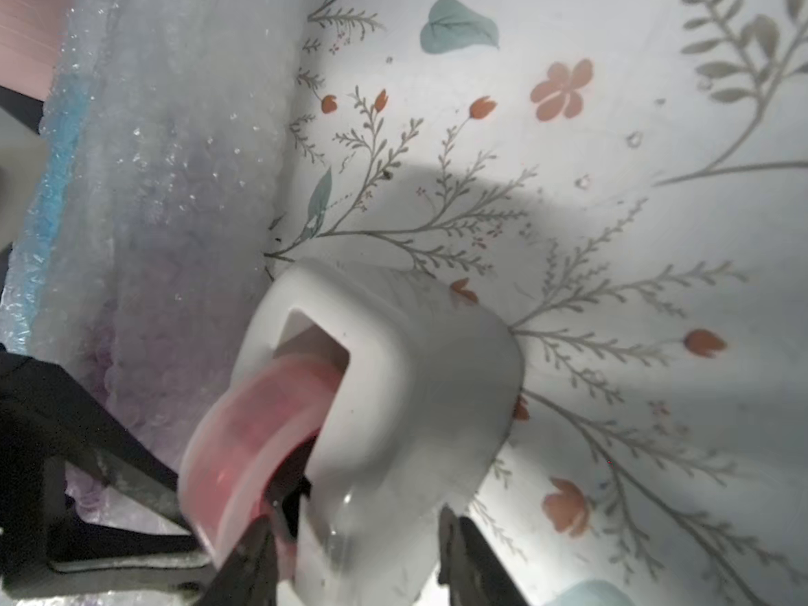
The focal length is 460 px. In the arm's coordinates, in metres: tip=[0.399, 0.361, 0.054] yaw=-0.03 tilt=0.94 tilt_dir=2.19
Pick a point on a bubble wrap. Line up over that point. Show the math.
Bubble wrap: pixel (132, 297)
Spot straight below the gripper: (370, 544)
Gap right in the picture: about -0.090 m
Gap up in the picture: about 0.057 m
Picture right, in the arm's axes = (cos(yaw), sin(yaw)) = (cos(-0.03), sin(-0.03)) = (1.000, -0.030)
Picture up, in the arm's axes = (-sin(yaw), cos(yaw)) = (0.030, 1.000)
Move = gap right * picture right + gap up * picture up = -0.090 * (1.000, -0.030) + 0.057 * (0.030, 1.000) = (-0.088, 0.060) m
Goal = tip + move = (0.399, 0.361) + (-0.088, 0.060) = (0.311, 0.421) m
Length of the move = sqrt((-0.088)^2 + 0.060^2) = 0.107 m
Lined up to begin with (within 0.02 m)? 0.107 >= 0.02, so no
